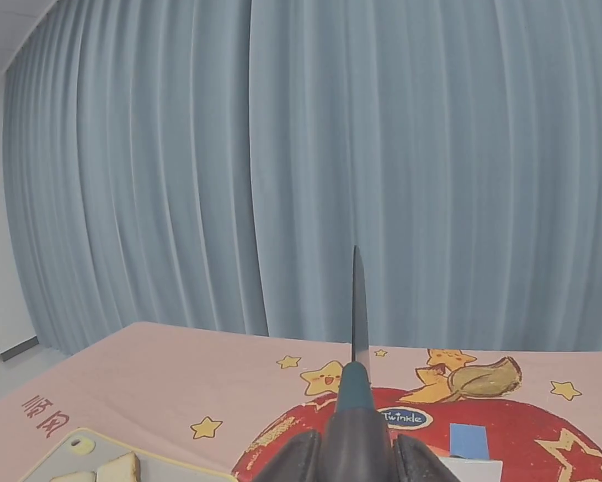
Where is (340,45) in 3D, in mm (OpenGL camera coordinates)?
(104, 659, -879)

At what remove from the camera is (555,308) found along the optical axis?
647mm

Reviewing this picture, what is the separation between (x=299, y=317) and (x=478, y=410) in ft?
2.684

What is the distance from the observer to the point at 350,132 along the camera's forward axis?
36.10 inches

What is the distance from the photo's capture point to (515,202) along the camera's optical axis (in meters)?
0.677

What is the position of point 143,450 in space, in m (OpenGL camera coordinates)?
(-0.181, -0.212, -0.244)

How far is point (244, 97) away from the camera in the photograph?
99.3 cm

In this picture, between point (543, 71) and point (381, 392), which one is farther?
point (543, 71)

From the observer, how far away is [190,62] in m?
1.049

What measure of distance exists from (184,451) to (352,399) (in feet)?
0.901

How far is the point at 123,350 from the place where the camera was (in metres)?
0.501

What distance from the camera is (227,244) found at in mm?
1089

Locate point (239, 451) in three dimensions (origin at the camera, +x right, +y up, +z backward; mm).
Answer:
(-71, -205, -240)

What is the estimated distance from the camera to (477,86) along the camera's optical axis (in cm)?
68.0

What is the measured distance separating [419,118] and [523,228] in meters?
0.445

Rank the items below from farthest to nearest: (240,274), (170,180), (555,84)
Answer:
(170,180)
(240,274)
(555,84)

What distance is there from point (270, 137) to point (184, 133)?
0.408 meters

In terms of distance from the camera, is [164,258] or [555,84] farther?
[164,258]

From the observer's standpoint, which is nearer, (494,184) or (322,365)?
(322,365)

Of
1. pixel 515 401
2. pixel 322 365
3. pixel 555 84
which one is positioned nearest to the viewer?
pixel 515 401

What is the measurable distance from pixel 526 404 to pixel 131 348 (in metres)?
0.653

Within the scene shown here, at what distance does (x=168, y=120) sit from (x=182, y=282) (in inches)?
26.88

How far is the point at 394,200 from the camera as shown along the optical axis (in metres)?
0.832
